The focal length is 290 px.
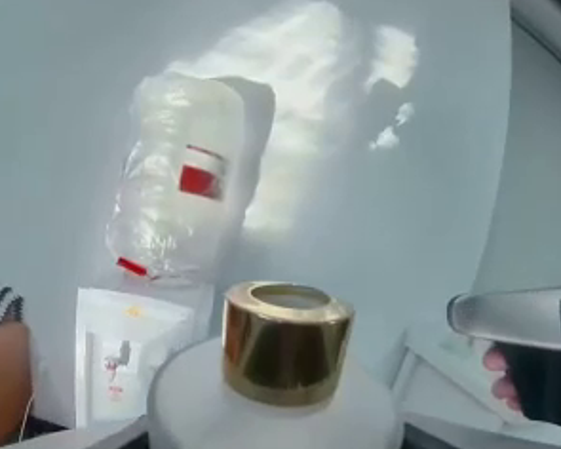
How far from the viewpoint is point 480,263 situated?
106.1cm

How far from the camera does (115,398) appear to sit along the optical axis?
0.545 metres

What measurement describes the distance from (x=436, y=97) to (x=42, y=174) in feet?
4.565

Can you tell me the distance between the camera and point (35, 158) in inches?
30.83

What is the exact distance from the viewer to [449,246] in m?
0.993

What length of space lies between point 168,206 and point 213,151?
160 millimetres

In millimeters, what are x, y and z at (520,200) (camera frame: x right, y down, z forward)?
(1096, -147, 1128)

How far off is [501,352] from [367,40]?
1.088 metres

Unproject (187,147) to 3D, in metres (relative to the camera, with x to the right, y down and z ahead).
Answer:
(-0.194, -0.167, 0.590)

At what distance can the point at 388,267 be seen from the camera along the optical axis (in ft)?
3.131

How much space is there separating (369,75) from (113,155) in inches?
34.57

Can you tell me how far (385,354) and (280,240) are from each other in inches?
22.83

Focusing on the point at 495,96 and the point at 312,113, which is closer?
the point at 312,113

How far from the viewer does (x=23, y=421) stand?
66.5 cm

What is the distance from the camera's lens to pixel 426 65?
0.972 m

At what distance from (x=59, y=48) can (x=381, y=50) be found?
111.0 centimetres

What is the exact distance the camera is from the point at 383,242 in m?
0.950

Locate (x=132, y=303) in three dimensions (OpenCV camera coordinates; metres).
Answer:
(-0.311, 0.158, 0.537)

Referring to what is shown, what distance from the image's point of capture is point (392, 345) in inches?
37.85

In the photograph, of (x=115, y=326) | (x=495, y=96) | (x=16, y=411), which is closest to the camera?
(x=115, y=326)

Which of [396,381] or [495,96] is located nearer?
[396,381]

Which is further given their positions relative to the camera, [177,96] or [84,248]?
[84,248]

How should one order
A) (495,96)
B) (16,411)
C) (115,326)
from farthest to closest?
(495,96) → (16,411) → (115,326)
